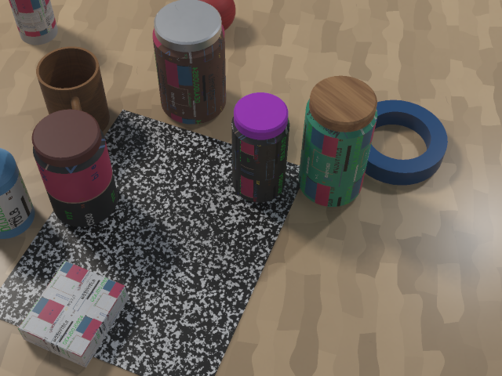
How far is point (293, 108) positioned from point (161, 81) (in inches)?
6.88

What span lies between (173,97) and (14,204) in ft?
0.743

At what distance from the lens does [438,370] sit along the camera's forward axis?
2.400 ft

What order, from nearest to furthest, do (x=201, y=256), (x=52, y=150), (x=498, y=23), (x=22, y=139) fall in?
(x=52, y=150), (x=201, y=256), (x=22, y=139), (x=498, y=23)

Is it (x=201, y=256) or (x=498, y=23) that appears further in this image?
(x=498, y=23)

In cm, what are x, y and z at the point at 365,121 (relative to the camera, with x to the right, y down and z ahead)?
(11.5, -6.7, 73.6)

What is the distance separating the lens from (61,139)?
0.742 m

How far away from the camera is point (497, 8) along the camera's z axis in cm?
106.0

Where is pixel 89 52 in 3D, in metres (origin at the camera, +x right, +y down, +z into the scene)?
(-0.192, -0.161, 0.868)

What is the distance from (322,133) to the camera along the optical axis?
0.747 meters

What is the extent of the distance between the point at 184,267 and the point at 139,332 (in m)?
0.088

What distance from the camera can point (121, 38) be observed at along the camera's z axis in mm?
1013

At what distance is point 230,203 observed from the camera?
849mm

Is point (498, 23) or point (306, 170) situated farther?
point (498, 23)

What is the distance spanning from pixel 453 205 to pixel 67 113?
1.467ft

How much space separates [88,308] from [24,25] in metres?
0.437

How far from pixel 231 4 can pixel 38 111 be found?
29.3 centimetres

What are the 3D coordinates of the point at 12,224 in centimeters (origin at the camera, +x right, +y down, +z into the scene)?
(-26.1, 4.0, 80.2)

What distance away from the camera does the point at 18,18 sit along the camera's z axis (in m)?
0.971

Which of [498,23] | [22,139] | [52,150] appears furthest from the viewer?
[498,23]

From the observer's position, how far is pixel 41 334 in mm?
720

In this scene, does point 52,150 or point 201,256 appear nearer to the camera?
point 52,150

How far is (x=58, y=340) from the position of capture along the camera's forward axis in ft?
2.349
